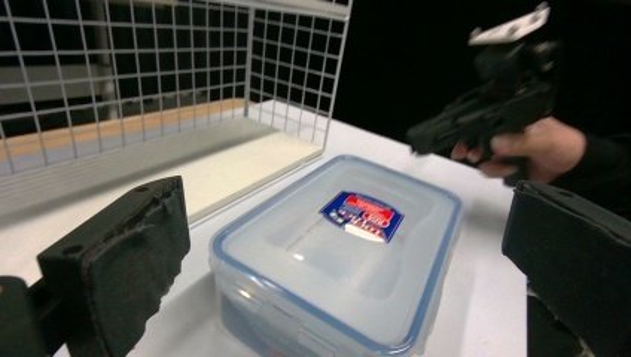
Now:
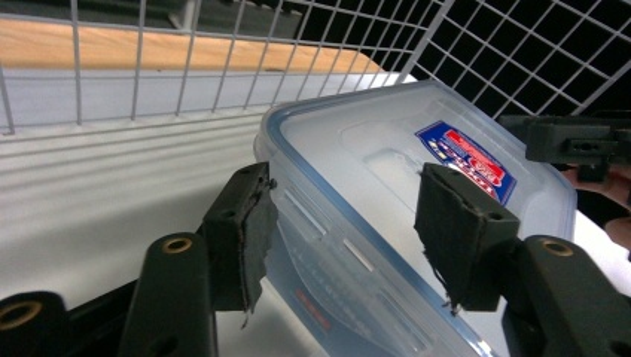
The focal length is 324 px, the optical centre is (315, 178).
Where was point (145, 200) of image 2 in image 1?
[59, 196]
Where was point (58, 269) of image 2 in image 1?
[14, 225]
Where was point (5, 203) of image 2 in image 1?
out of view
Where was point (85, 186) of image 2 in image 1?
[22, 197]
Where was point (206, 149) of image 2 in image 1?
[97, 170]
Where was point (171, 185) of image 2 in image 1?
[75, 187]
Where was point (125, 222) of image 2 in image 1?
[48, 205]
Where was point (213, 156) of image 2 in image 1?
[102, 172]
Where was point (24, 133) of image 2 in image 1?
out of view
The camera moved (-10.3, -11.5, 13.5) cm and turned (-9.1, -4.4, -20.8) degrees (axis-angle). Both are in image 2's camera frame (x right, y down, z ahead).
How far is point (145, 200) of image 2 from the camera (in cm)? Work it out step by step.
In image 1: (59, 196)
Lens distortion: small
Without the rotation = (59, 196) rotated by (9.1, 4.4, 20.8) degrees = (110, 61)
Parallax in y = 61 − 200 = -139 px
Pixels from centre = 61 − 178 = -117 px
Depth = (focal length × move down − pixels from centre × move ahead) / parallax = (324 × (-11.5) − (-117) × 13.5) / (-139) = (-3726 − (-1579.5)) / (-139) = -2146.5 / (-139) = 15.4 cm
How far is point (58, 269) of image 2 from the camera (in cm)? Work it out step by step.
In image 1: (14, 225)
Lens distortion: small
Without the rotation = (14, 225) rotated by (9.1, 4.4, 20.8) degrees = (65, 73)
Parallax in y = 73 − 269 = -196 px
Pixels from centre = 73 − 178 = -105 px
Depth = (focal length × move down − pixels from centre × move ahead) / parallax = (324 × (-11.5) − (-105) × 13.5) / (-196) = (-3726 − (-1417.5)) / (-196) = -2308.5 / (-196) = 11.8 cm
